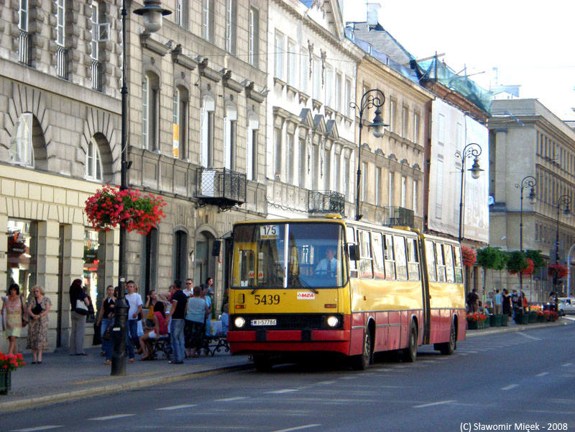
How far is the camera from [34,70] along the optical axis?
86.3 feet

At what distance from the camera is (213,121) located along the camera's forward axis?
37.7 meters

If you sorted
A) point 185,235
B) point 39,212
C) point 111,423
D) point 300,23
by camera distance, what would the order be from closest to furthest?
1. point 111,423
2. point 39,212
3. point 185,235
4. point 300,23

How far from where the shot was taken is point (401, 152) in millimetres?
62500

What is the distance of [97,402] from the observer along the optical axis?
1661 centimetres

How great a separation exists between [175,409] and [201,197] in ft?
68.9

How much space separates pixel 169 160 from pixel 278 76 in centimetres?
1127

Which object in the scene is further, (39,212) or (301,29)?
(301,29)

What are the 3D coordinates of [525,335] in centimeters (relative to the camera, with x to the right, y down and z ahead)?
(939, 470, 4559)

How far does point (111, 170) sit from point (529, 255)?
48.3 meters

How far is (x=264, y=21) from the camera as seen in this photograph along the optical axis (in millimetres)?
42656

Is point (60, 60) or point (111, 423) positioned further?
point (60, 60)

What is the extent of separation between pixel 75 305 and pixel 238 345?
5593 millimetres

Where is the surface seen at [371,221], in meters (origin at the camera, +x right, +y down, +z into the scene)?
(4.00, 0.26, 55.12)

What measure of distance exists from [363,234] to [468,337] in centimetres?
2001

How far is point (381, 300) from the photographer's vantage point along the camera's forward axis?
24.1 m

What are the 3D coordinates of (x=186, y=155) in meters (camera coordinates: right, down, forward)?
(-3.09, -1.86, 35.31)

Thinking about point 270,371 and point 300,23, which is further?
point 300,23

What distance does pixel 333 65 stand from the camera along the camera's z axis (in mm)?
51750

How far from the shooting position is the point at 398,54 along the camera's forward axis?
73000 mm

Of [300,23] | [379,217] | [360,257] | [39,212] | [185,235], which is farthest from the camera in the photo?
[379,217]

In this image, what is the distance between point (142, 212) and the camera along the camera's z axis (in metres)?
23.0

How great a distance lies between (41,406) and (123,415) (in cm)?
206
